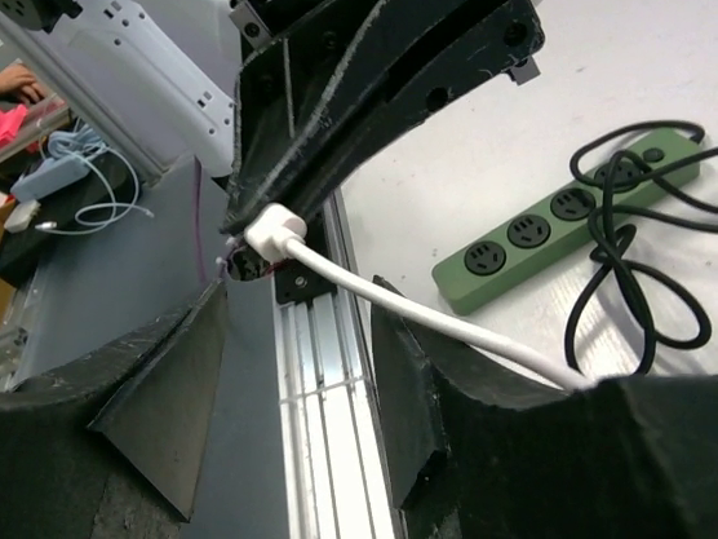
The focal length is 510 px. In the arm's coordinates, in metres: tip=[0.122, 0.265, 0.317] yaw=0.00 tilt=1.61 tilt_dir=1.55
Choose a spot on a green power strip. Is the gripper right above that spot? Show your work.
Green power strip: pixel (539, 238)
Spot straight below the gripper: (296, 289)
Offset right in the image ≈ 0.082 m
Offset up in the image ≈ 0.204 m
Image right, in the arm's axes = (cos(yaw), sin(yaw)) = (cos(0.00), sin(0.00)) = (1.000, 0.000)
Image up, in the arm's axes = (-sin(yaw), cos(yaw)) = (0.000, 1.000)
Move = offset right · image right + offset up · image up = 0.082 · (1.000, 0.000) + 0.204 · (0.000, 1.000) = (0.082, 0.204) m
Goal = tip + move = (0.122, 0.265) + (0.082, 0.204) = (0.204, 0.469) m
Length of the move = √(0.082² + 0.204²) = 0.220 m
Lined up (within 0.02 m)? 0.220 ≥ 0.02, so no
